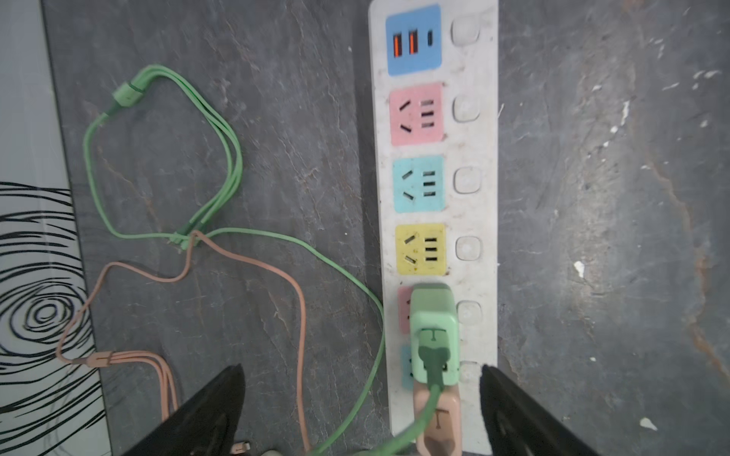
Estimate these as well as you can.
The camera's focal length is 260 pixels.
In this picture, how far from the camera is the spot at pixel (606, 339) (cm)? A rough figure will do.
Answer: About 18 centimetres from the camera.
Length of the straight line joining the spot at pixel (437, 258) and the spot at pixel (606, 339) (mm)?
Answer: Estimated: 136 millimetres.
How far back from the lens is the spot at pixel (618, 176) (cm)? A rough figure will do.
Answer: Approximately 17 centimetres.
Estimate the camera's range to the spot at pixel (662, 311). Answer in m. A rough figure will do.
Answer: 0.17 metres from the camera.
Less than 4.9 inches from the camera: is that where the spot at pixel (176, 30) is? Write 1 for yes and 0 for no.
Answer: 0
